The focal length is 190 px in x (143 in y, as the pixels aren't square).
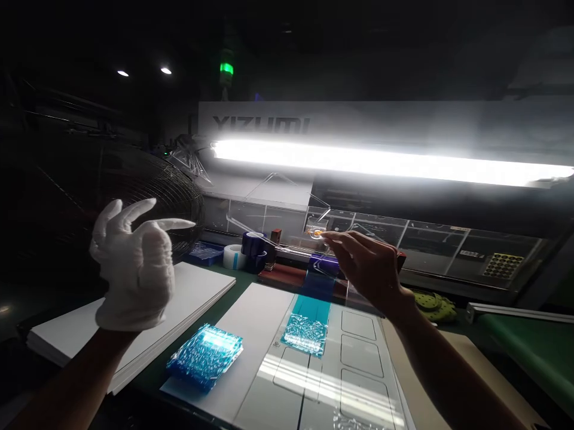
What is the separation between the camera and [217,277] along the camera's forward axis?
2.820ft

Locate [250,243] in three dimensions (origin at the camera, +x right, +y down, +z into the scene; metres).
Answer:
(-0.187, 0.195, 0.941)

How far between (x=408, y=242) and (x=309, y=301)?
561 millimetres

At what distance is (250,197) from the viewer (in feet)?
3.198

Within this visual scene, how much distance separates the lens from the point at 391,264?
0.669ft

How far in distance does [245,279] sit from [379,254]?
31.32 inches

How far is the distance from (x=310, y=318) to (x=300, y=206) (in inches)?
24.11

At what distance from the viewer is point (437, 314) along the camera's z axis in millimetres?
786

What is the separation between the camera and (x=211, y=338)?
1.661ft

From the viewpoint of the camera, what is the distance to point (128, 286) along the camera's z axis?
153 millimetres

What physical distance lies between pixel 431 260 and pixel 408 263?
0.099 meters

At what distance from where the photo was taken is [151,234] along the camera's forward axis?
152 mm

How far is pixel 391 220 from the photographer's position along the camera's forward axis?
85.1 centimetres

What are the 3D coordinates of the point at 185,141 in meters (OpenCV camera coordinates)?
(-0.485, -0.470, 0.872)

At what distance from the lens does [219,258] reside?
1.021m

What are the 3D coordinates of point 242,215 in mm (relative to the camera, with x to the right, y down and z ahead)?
(-247, 0, 1021)

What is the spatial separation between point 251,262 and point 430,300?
86.2 centimetres
